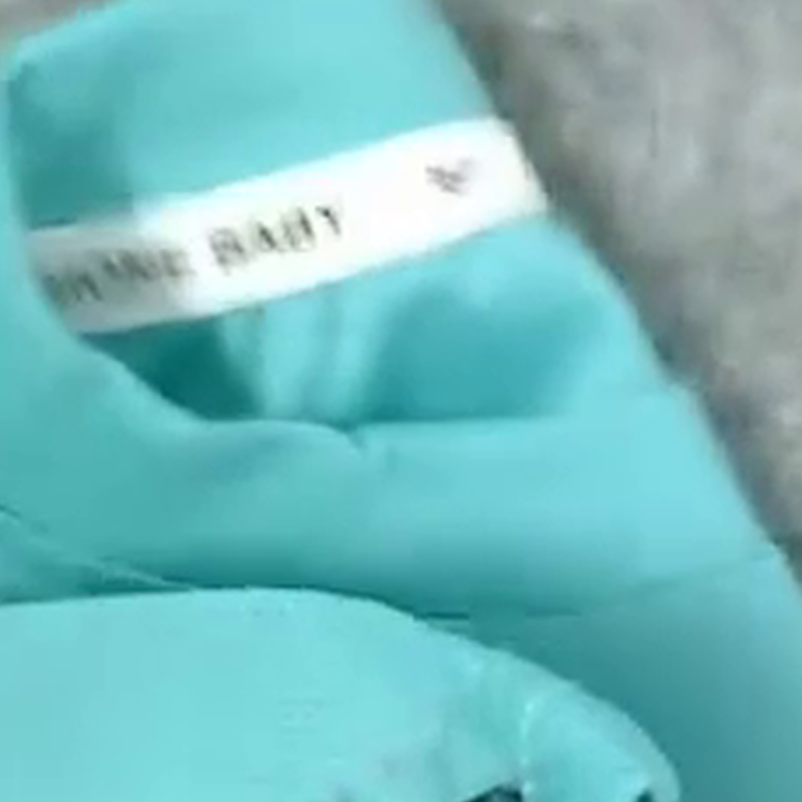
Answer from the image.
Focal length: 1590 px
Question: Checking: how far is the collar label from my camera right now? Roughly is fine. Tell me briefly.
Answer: Around 6 inches.

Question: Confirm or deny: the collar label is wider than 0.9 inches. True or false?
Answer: False.

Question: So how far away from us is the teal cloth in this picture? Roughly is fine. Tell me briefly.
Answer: Close to 6 inches.

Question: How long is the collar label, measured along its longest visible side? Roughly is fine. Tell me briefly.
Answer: About 2 inches.

